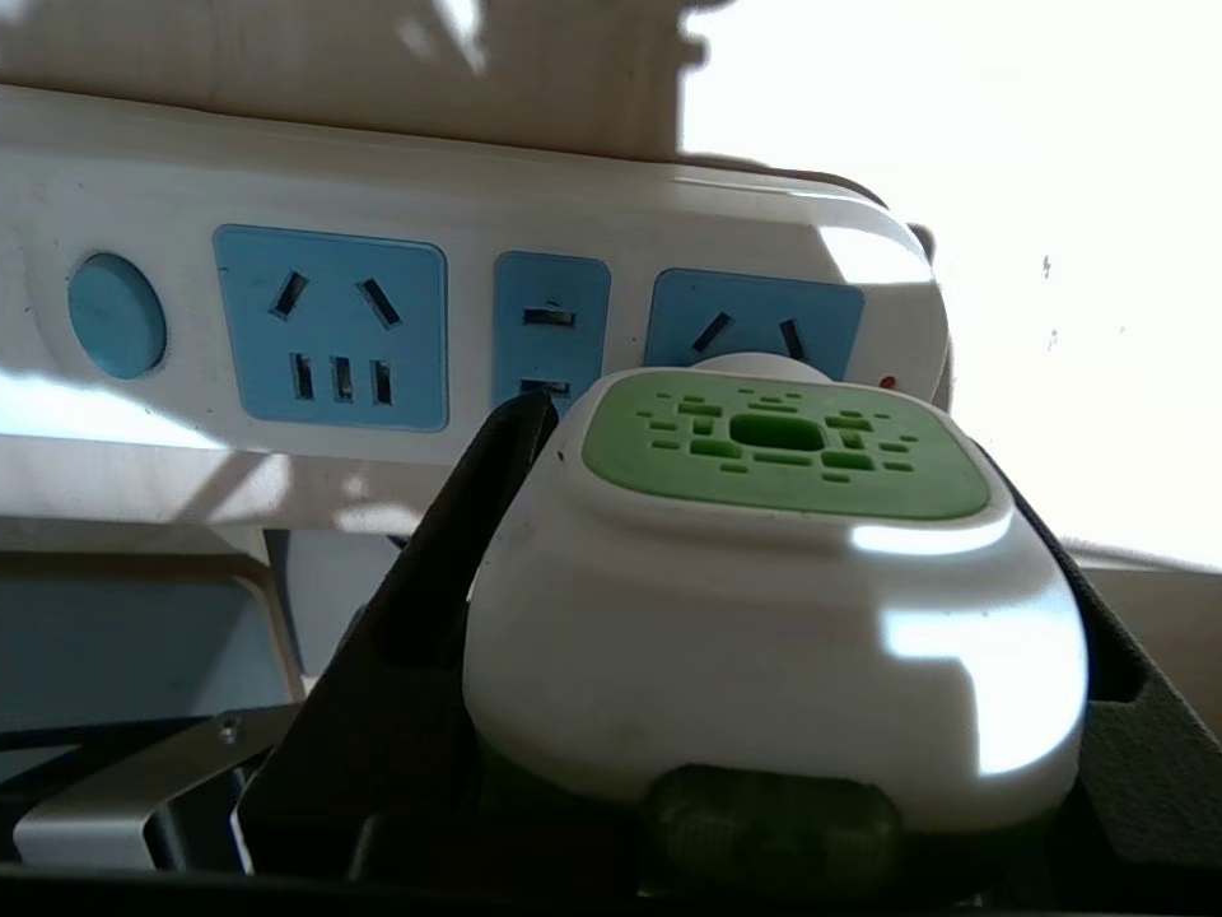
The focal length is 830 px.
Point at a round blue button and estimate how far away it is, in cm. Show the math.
Pixel: (115, 316)
Edges: (88, 258), (145, 373)
Size in the image = √((145 - 88)² + (373 - 258)²) = 128 px
Actual size ≈ 2.2 cm
Depth = focal length × actual size / size in the image = 830 × 2.2 / 128 = 14.3 cm
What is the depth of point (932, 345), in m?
0.153
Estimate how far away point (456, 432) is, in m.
0.161
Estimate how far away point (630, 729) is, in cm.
6.8
